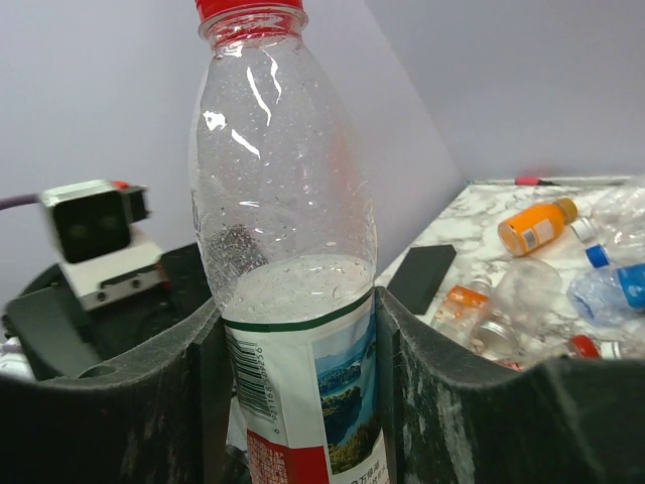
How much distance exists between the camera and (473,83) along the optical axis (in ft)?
2.530

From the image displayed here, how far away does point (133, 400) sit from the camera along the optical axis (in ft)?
0.217

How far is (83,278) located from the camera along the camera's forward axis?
224 mm

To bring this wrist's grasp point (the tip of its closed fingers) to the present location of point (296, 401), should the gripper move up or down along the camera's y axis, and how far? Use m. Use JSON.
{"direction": "down", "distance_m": 0.024}

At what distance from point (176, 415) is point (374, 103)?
0.859m

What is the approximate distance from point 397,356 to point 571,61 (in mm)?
693

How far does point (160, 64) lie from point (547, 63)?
0.638 metres

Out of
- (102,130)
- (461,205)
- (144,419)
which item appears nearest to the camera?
(144,419)

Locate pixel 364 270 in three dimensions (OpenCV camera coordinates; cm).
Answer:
(1.1, 0.8, 11.5)

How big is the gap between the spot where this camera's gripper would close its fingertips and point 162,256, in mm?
135

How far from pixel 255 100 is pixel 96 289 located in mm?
176

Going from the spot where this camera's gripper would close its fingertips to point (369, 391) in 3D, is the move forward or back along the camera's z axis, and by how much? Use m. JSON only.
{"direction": "back", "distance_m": 0.031}

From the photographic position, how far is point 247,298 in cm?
10.7

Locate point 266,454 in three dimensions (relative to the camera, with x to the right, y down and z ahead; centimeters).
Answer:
(-1.8, 6.2, 11.7)

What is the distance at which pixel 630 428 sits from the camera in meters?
0.031

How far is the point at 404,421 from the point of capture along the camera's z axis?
0.099m

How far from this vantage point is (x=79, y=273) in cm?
22.7

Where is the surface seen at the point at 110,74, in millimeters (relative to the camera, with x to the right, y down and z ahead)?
(-343, -272, 622)

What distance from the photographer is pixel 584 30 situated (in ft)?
1.844

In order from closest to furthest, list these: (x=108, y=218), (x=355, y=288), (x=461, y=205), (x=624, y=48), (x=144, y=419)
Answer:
(x=144, y=419), (x=355, y=288), (x=108, y=218), (x=624, y=48), (x=461, y=205)

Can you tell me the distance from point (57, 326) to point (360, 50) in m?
0.807

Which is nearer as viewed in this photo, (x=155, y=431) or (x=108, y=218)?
(x=155, y=431)

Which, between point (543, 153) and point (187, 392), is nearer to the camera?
point (187, 392)

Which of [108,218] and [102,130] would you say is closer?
[108,218]

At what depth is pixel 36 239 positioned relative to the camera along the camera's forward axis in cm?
60.6

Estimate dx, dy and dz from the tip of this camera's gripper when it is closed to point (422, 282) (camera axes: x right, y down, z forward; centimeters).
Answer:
(18.3, 5.0, 57.3)

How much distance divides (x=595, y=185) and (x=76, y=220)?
786 millimetres
